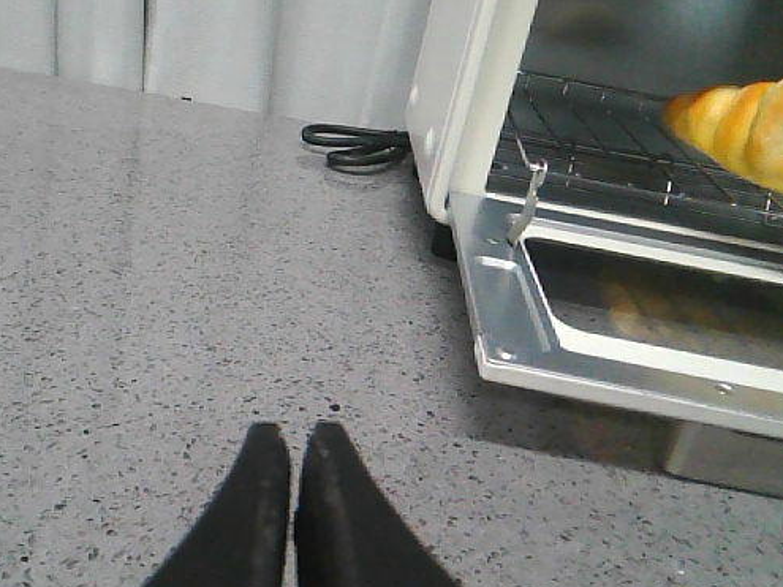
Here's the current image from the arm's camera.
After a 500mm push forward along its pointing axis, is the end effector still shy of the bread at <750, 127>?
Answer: No
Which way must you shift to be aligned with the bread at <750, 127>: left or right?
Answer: I'd say right.
